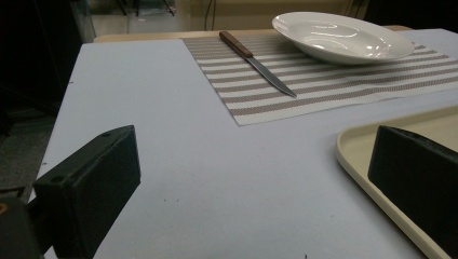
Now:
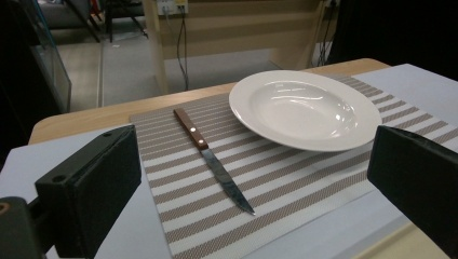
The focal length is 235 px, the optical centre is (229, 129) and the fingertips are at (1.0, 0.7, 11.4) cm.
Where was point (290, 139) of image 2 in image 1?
[329, 53]
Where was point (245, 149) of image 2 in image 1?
[286, 63]
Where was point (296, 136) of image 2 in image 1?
[334, 52]
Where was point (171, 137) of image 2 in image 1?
[218, 50]
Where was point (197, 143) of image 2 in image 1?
[243, 53]
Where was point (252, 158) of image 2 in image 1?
[292, 68]
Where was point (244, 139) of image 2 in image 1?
[284, 57]
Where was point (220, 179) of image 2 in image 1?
[266, 76]
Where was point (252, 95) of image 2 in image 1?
[293, 26]
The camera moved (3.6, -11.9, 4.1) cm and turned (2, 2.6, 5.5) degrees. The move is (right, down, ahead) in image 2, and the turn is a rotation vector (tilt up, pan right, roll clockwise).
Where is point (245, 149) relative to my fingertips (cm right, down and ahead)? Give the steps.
Match in image 1: (286, 63)
Lens distortion: small
With the camera's turn undone = (286, 63) rotated by (-2, -2.6, -5.5) degrees = (268, 68)
Shift in y = 68 - 149 = -81 px
Pixels from centre = 68 - 129 = -61 px
Depth = (focal length × move down - pixels from centre × move ahead) / shift = (235 × (-11.9) - (-61) × 4.1) / (-81) = (-2796.5 - (-250.1)) / (-81) = -2546.4 / (-81) = 31.4 cm
Right of the camera = (x - centre x) × depth / focal length = (245 - 229) × 31.4 / 235 = 2.1 cm
Down from the camera = (y - centre y) × depth / focal length = (149 - 129) × 31.4 / 235 = 2.7 cm
From the fingertips = (right, down, depth) - fingertips = (2.1, 2.7, 31.4) - (1.0, 0.7, 11.4) = (1.1, 2.0, 20.0) cm
Between the fingers? no
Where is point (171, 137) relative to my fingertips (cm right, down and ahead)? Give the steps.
Match in image 1: (218, 50)
Lens distortion: small
With the camera's turn undone = (218, 50) rotated by (-2, -2.6, -5.5) degrees = (200, 61)
Shift in y = 61 - 137 = -76 px
Pixels from centre = 61 - 129 = -68 px
Depth = (focal length × move down - pixels from centre × move ahead) / shift = (235 × (-11.9) - (-68) × 4.1) / (-76) = (-2796.5 - (-278.8)) / (-76) = -2517.7 / (-76) = 33.1 cm
Right of the camera = (x - centre x) × depth / focal length = (171 - 229) × 33.1 / 235 = -8.2 cm
Down from the camera = (y - centre y) × depth / focal length = (137 - 129) × 33.1 / 235 = 1.1 cm
From the fingertips = (right, down, depth) - fingertips = (-8.2, 1.1, 33.1) - (1.0, 0.7, 11.4) = (-9.2, 0.4, 21.7) cm
Between the fingers? no
